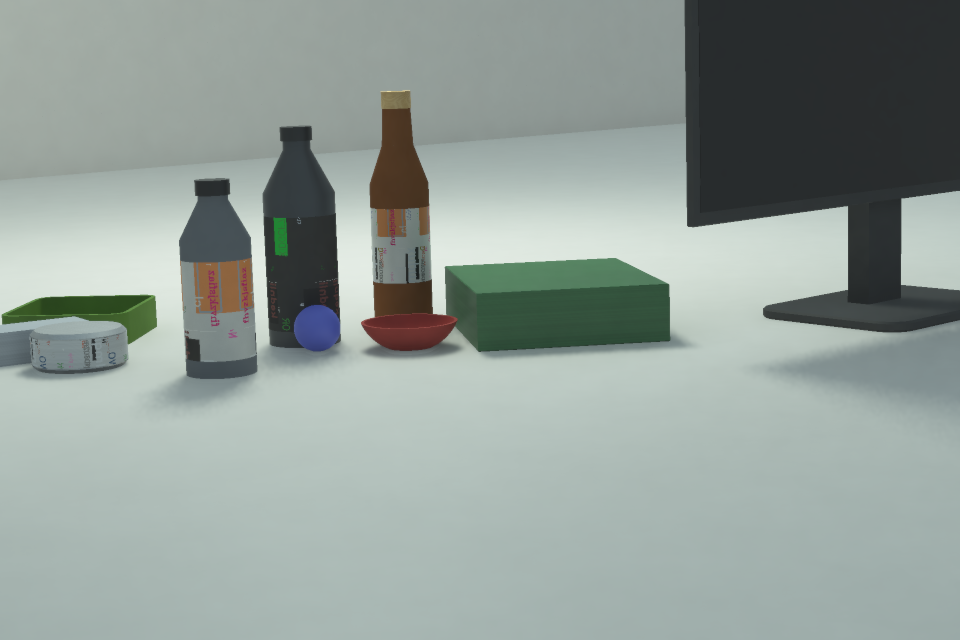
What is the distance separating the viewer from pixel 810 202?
5.347 feet

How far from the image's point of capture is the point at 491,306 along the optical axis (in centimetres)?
157.5

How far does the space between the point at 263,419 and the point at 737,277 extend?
0.853 m

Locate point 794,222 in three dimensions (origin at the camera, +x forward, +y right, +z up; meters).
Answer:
(2.606, 0.469, 0.146)

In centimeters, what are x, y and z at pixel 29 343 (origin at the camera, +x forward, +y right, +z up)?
(158.8, -41.0, -2.1)

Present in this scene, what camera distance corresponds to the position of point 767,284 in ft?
6.424

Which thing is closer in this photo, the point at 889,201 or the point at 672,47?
the point at 889,201

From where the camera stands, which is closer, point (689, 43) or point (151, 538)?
point (151, 538)

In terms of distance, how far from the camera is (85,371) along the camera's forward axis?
1531 millimetres

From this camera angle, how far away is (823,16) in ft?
5.300

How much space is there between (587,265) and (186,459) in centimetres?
65.1

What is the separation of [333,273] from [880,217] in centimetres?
54.3

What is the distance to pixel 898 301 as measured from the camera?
173.9cm

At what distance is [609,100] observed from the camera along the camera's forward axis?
555.7cm

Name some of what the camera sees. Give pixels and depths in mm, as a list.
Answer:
- bottle (298, 237): 1613 mm

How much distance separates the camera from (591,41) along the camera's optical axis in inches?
215.37

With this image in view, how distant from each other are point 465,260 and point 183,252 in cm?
81.4

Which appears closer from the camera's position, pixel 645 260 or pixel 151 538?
pixel 151 538
